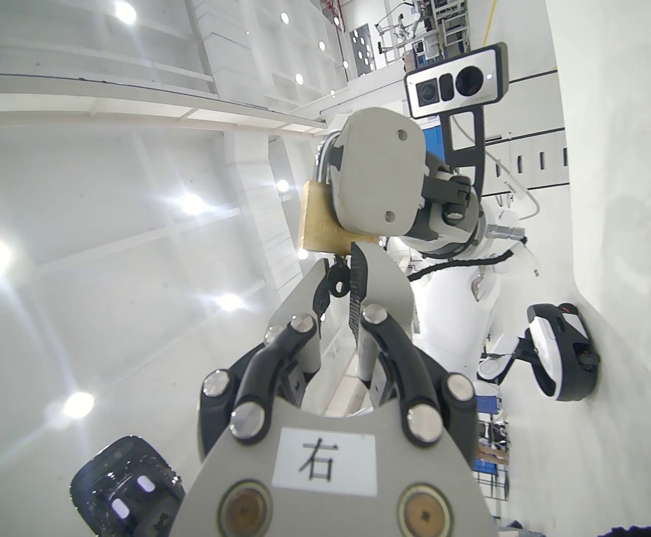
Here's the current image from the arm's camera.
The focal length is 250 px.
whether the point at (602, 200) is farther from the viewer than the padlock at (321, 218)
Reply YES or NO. YES.
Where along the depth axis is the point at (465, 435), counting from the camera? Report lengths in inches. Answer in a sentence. Along the camera's viewing axis, the point at (465, 435) is 2.4 inches out.
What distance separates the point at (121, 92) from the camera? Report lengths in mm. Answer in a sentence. The point at (121, 92) is at a depth of 2008 millimetres.
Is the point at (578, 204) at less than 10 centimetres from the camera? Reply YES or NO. NO.
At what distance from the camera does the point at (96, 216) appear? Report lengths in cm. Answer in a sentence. From the viewpoint of this photo, the point at (96, 216) is 229.0 centimetres away.
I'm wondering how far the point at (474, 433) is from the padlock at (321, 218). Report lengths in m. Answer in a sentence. A string stretched from the padlock at (321, 218) to the point at (474, 433) would measure 0.104 metres.
